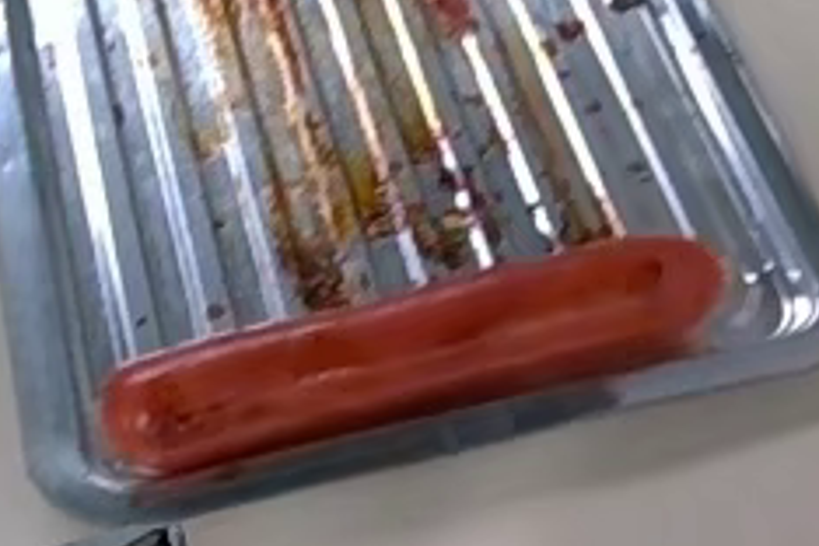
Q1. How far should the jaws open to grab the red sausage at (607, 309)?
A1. 19 millimetres.

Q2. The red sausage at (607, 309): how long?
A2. 103 millimetres.

